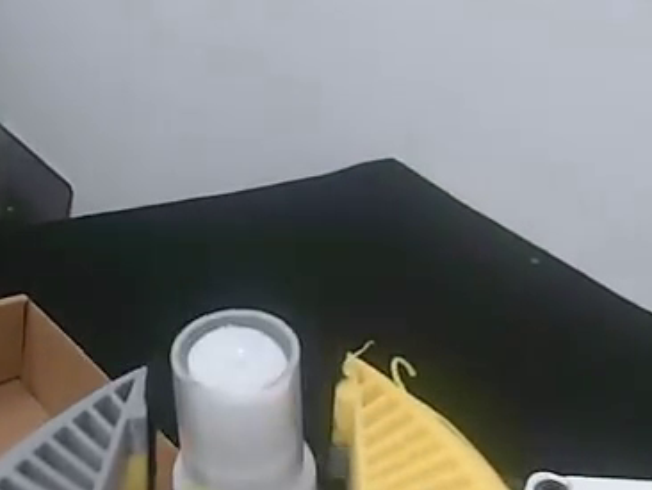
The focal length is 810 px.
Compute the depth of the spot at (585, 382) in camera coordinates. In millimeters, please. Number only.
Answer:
610
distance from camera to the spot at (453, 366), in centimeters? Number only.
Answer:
59.1
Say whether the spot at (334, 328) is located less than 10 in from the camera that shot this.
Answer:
no
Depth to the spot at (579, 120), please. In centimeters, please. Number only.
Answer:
74.1
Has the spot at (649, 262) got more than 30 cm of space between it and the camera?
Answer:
yes
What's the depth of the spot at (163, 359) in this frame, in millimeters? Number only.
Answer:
517
